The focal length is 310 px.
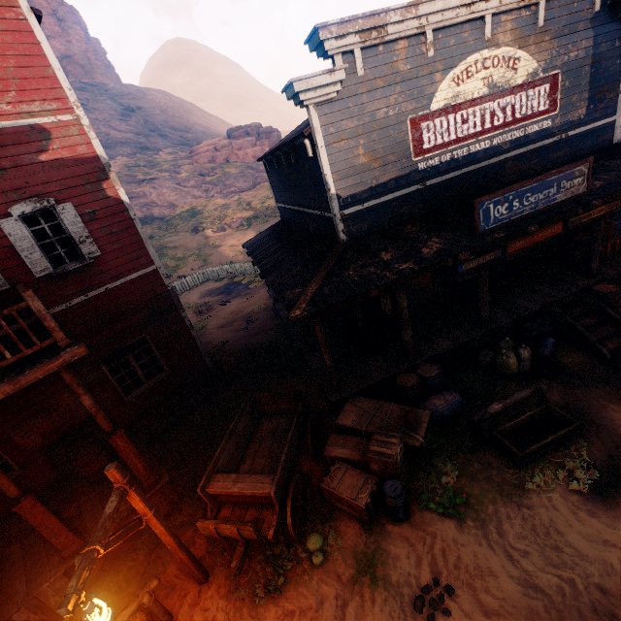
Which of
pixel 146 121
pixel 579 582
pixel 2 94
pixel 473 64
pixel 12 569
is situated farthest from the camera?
pixel 146 121

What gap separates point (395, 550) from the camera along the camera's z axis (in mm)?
5641

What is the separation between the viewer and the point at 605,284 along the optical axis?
916 centimetres

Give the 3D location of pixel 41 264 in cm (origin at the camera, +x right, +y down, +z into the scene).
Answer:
(-647, -111, 746)

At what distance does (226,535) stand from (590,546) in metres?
5.98

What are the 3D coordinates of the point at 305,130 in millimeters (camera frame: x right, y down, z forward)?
(-129, -4361, 7523)

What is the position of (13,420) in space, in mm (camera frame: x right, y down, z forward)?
(-7157, 2650, 7473)

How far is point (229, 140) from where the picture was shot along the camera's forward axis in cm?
5384

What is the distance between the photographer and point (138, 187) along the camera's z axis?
43125 mm

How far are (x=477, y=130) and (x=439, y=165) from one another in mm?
1446

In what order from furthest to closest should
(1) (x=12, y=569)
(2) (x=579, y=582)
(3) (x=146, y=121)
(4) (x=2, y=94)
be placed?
(3) (x=146, y=121) > (4) (x=2, y=94) > (1) (x=12, y=569) > (2) (x=579, y=582)

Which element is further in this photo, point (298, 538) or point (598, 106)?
point (598, 106)

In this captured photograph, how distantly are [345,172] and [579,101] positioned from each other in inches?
308

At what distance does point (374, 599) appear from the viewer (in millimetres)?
5125

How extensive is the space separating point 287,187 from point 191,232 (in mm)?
25854

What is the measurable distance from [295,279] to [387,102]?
196 inches

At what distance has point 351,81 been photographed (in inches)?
289

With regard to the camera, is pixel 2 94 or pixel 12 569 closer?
pixel 12 569

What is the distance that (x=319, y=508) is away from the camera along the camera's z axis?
668cm

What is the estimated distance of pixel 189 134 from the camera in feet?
206

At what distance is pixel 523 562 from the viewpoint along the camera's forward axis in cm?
501

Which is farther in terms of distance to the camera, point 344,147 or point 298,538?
point 344,147

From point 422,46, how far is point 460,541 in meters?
10.7
